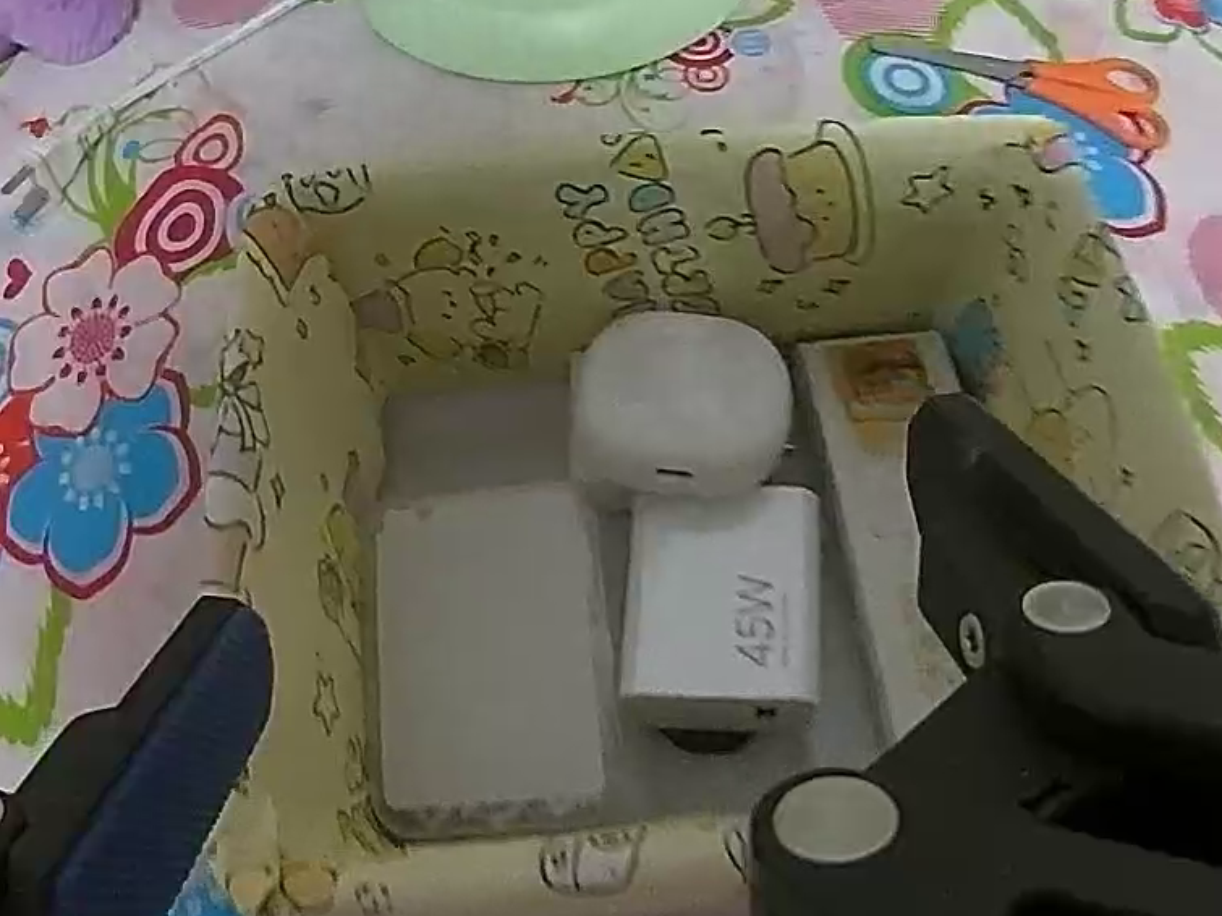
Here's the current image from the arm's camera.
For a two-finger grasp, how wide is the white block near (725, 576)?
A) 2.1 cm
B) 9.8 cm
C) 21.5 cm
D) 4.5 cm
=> D
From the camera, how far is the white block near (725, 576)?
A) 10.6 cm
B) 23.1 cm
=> B
